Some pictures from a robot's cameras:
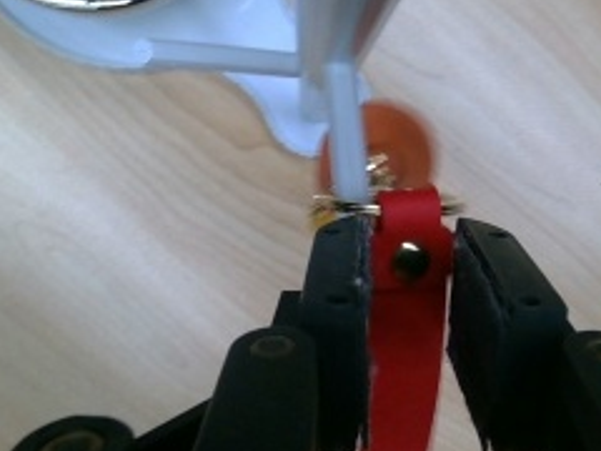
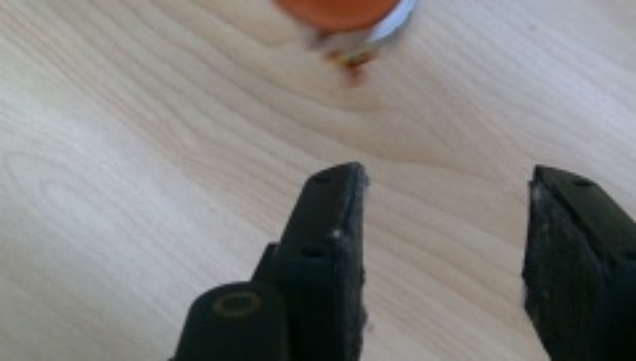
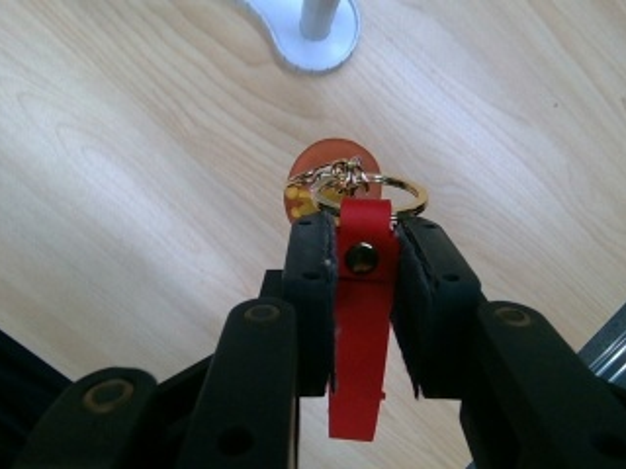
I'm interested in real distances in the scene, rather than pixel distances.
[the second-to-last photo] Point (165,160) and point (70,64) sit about 6 cm from each other.
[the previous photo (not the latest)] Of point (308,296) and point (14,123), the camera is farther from point (14,123).
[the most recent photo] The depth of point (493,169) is 31 cm.
